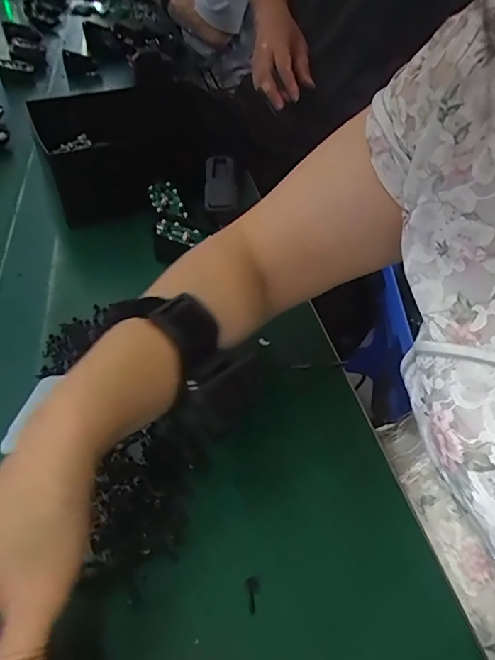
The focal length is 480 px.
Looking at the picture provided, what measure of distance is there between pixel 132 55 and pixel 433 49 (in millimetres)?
725

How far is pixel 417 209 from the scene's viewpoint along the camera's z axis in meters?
0.244

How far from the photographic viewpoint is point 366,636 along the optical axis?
10.92 inches

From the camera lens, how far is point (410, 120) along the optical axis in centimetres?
24.7

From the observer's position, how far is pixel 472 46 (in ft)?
0.686

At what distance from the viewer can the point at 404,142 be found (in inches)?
10.01

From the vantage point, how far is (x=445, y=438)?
0.230 m

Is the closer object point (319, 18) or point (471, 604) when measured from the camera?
point (471, 604)

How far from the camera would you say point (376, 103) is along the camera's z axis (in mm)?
269

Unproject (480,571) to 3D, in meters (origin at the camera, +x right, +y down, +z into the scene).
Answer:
(0.135, 0.140, 0.281)

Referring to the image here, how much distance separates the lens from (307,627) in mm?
281

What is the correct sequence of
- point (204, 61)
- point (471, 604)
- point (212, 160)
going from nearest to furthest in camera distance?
1. point (471, 604)
2. point (212, 160)
3. point (204, 61)

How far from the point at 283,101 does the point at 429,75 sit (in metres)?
0.507

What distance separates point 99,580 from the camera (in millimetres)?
276

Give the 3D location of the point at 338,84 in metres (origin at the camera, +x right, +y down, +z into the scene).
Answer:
(0.134, -0.361, 0.711)

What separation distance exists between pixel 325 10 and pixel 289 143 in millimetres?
180

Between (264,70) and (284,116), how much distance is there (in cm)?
6.7

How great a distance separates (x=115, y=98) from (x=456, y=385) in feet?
2.114

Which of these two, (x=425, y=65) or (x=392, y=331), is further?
(x=392, y=331)

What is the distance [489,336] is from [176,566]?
0.714 feet

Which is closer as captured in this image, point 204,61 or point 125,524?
point 125,524

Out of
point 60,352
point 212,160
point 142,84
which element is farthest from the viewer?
point 142,84

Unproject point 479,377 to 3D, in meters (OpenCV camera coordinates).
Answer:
(0.108, 0.022, 0.225)
